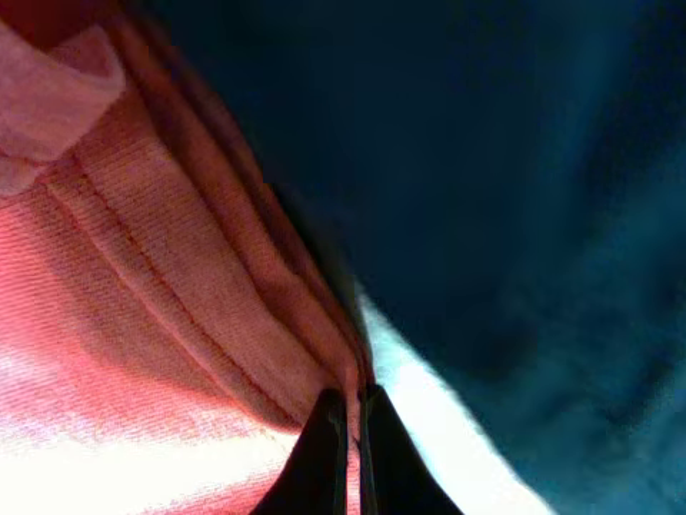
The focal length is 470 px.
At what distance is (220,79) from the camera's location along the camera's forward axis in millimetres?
70

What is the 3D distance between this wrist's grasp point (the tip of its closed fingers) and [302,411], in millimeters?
10

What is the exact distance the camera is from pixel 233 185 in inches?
3.03

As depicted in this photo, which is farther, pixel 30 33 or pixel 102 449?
pixel 102 449

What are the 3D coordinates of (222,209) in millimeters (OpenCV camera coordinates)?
(-20, -8, 79)

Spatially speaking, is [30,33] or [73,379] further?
[73,379]

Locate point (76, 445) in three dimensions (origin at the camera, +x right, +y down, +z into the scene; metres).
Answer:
(-0.054, 0.038, 0.094)

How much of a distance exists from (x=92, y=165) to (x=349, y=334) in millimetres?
53

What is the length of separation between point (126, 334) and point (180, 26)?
0.053 metres

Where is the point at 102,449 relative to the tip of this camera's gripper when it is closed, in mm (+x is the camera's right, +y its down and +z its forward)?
(-51, 5, 1)

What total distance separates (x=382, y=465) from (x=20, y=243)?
0.066m

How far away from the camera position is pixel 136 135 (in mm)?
71

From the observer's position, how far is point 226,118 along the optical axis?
0.240ft

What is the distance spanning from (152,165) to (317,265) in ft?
0.107

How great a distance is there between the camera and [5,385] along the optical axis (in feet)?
0.280

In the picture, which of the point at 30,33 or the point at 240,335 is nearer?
the point at 30,33

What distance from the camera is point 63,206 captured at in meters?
0.074

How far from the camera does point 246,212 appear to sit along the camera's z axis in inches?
3.11

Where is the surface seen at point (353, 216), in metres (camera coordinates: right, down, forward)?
(0.002, -0.007, 0.080)

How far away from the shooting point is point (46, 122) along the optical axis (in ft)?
0.217

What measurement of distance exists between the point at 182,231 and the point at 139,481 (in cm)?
6.1

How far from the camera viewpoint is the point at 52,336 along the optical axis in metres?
0.082
